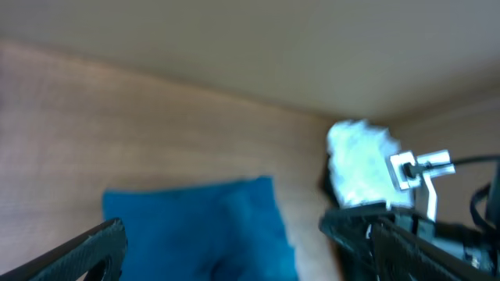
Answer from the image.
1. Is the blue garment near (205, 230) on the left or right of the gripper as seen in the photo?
left
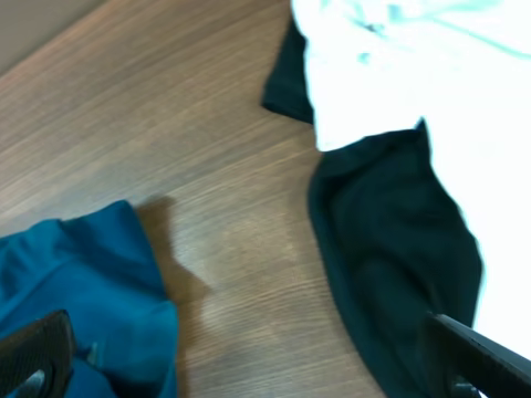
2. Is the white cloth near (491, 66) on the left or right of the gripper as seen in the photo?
right
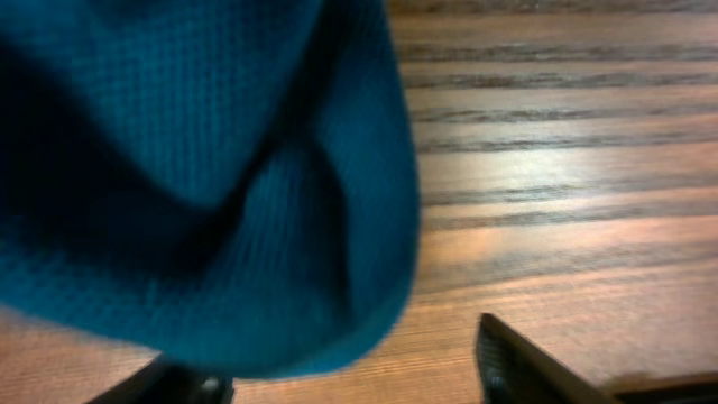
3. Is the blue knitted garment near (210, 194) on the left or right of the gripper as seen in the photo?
left
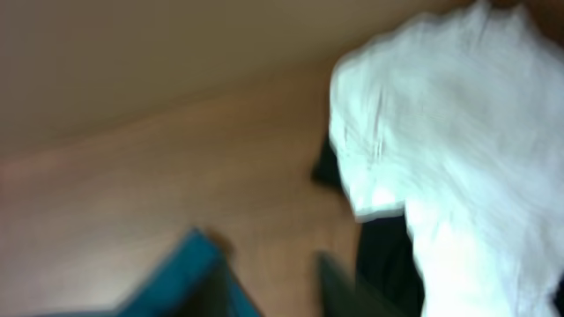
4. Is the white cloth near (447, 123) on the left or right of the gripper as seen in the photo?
right
